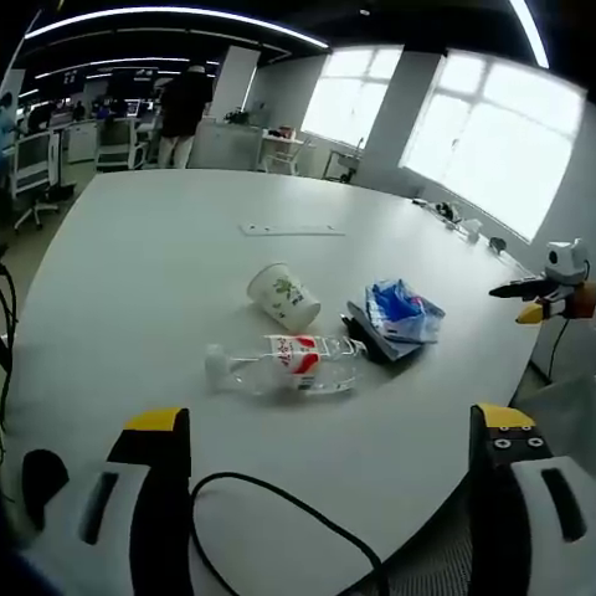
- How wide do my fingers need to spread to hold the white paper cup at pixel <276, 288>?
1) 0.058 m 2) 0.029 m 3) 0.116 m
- 1
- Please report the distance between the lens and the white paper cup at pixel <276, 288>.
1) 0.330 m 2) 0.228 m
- 1
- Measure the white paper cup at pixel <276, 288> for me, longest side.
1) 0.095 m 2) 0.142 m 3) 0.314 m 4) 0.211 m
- 1
